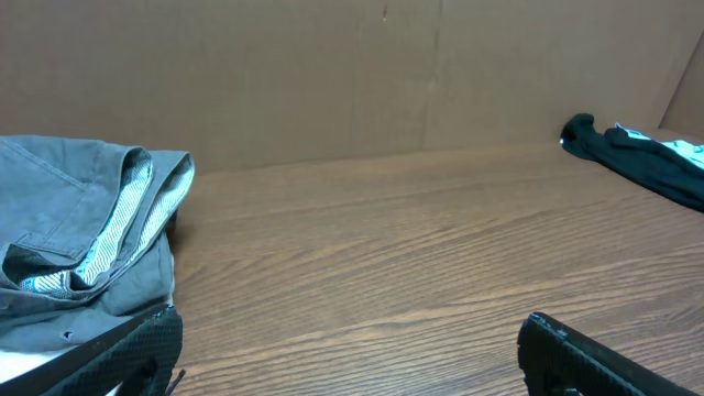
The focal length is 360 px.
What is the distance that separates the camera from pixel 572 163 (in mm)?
668

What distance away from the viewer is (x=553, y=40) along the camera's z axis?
0.667 meters

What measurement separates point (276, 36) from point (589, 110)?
69.1 centimetres

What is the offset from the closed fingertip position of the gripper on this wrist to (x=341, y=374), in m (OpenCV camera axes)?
(-0.008, 0.101, 0.178)

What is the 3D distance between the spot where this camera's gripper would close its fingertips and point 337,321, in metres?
0.236

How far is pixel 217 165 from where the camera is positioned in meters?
0.586

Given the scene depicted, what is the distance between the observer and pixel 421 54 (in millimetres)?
599

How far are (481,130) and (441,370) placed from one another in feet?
1.807

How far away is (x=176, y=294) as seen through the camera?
342 millimetres

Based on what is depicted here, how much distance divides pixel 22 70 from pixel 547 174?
77.8cm

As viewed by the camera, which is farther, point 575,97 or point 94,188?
point 575,97

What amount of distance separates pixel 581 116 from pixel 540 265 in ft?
1.756

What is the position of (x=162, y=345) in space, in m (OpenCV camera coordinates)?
(-0.047, 0.036, 0.087)

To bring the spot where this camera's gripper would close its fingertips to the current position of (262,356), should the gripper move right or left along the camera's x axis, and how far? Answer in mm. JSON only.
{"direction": "left", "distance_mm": 72}

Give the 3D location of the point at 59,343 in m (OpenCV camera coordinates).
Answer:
(-0.189, 0.093, 0.228)

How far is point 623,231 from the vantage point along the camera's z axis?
0.464 m

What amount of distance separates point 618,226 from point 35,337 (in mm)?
615

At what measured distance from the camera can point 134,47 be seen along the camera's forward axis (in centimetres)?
46.6

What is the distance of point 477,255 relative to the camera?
41.0cm

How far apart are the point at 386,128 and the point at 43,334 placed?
541 millimetres

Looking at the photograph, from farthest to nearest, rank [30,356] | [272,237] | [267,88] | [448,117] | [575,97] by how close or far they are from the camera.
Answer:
1. [575,97]
2. [448,117]
3. [267,88]
4. [272,237]
5. [30,356]

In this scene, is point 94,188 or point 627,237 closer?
point 94,188

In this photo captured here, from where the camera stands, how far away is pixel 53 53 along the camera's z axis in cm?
44.1

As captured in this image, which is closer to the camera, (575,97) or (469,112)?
(469,112)

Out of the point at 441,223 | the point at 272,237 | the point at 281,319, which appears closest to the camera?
the point at 281,319

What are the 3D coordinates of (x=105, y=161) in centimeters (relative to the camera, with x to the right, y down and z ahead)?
(-23.1, -3.5, 32.9)

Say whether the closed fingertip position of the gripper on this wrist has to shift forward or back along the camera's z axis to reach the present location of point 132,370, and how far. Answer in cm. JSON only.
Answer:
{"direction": "back", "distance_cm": 2.0}
